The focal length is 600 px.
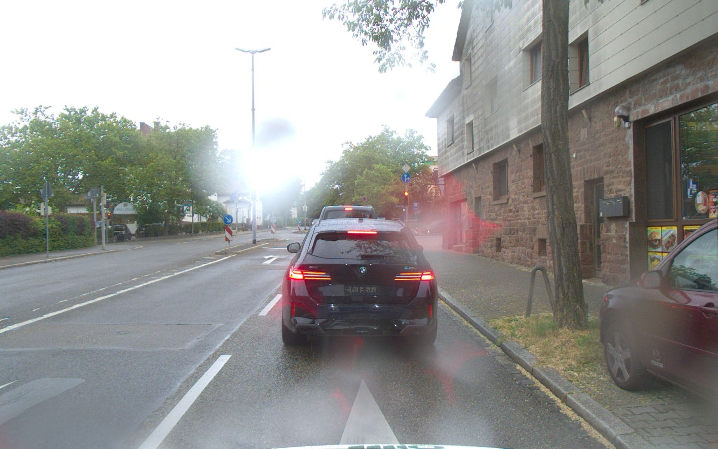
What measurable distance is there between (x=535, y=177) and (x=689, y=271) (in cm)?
1231

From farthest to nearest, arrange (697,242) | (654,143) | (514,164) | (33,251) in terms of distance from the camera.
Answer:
(33,251), (514,164), (654,143), (697,242)

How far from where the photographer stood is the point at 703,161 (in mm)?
11641

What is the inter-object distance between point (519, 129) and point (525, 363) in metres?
11.3

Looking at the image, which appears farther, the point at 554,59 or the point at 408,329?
the point at 554,59

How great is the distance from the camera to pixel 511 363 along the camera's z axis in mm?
6494

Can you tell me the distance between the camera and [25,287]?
46.6 feet

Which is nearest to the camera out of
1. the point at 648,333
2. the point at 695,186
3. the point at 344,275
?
the point at 648,333

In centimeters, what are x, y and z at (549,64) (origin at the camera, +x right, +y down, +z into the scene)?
(224, -181, 732)

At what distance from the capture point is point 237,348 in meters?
6.86

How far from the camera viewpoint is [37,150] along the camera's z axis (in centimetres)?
5135

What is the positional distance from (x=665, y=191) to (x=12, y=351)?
10290mm

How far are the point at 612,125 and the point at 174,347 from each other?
9282 millimetres

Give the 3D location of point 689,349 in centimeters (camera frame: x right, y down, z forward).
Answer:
(229, 86, 426)

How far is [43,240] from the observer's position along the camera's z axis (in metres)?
29.6

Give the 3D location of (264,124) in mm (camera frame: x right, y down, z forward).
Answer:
(-5475, -5013, 32995)

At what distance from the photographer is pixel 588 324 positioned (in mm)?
6777

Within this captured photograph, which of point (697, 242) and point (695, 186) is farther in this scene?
point (695, 186)

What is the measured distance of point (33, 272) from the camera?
61.7 feet

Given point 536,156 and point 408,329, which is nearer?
point 408,329

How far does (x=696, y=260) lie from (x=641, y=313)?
73 centimetres

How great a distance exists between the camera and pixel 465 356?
6.53 meters

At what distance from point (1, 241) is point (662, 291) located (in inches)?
1085
